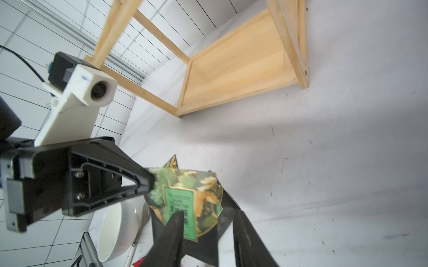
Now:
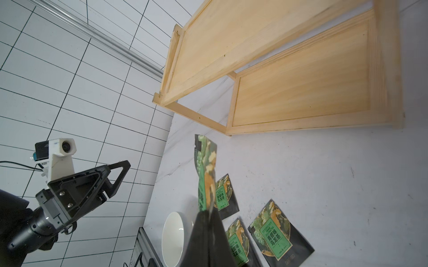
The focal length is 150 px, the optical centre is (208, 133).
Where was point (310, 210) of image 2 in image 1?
[240, 172]
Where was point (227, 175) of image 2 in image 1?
[174, 156]
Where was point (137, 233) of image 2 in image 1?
[81, 239]
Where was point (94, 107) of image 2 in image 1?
[28, 89]
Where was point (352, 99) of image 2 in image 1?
[272, 66]
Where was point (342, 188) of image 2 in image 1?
[265, 146]
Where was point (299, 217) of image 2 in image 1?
[230, 181]
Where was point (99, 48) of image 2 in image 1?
[40, 24]
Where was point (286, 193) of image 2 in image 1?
[222, 161]
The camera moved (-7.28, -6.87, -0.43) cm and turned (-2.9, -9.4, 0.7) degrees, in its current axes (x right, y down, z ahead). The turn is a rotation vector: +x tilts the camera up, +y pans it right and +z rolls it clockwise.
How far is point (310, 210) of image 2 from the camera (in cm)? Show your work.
Same point in image 1: (240, 172)
Lens distortion: small, but non-square pixels can throw off triangulation
Depth ≈ 24.0 cm
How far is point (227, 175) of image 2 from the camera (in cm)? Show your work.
Same point in image 1: (174, 156)
Lens distortion: small
With the camera's turn undone = (174, 156) rotated by (2.9, 9.4, -0.7) degrees = (200, 148)
Parallax in x = 200 - 227 = -27 px
Pixels from centre = 200 - 208 = -8 px
Depth = (focal length · move right - pixels from centre · move ahead) / parallax = (150 · (-7.28) - (-8) · (-0.43)) / (-27) = (-1092 - 3.44) / (-27) = -1095.44 / (-27) = 40.6 cm
